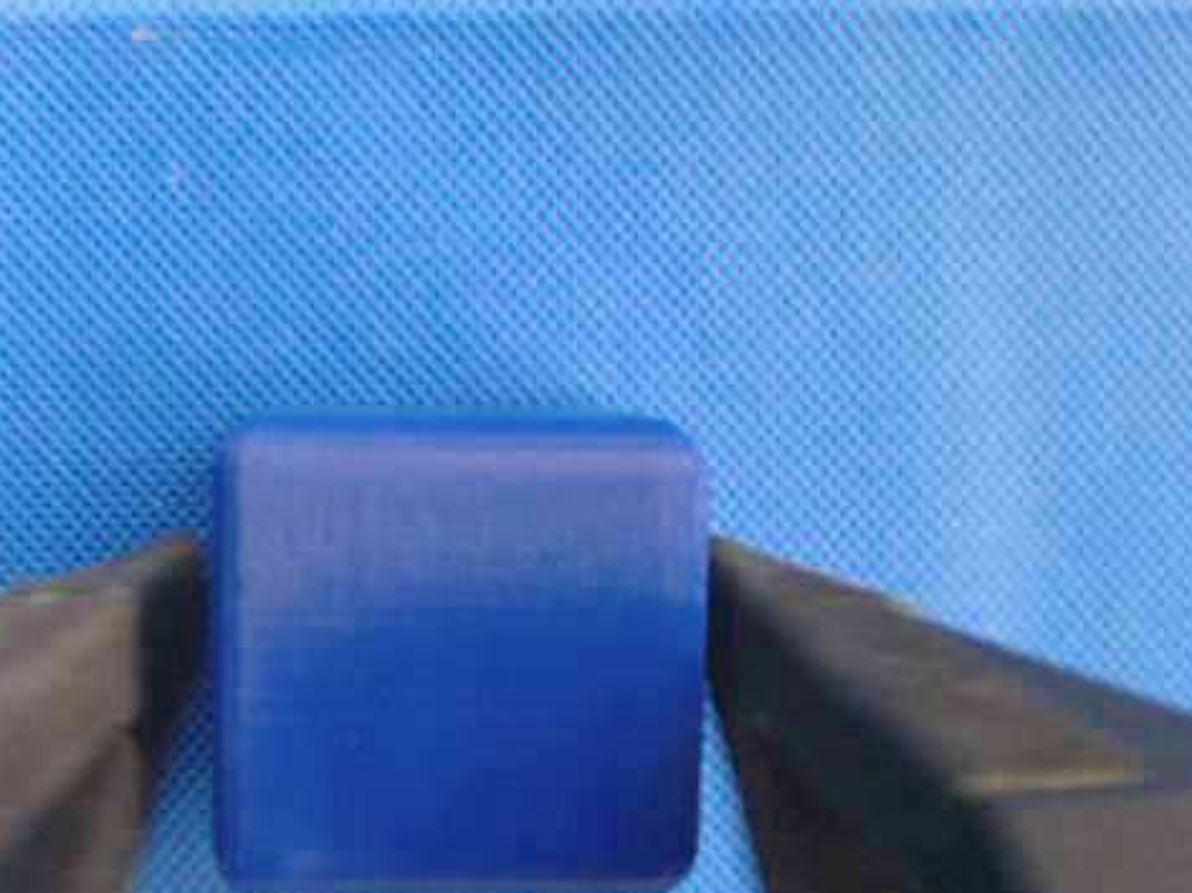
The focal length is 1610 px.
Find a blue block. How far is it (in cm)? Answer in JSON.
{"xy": [459, 600], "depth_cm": 13.1}
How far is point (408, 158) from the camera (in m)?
0.164
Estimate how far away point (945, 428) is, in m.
0.170
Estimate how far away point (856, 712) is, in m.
0.116
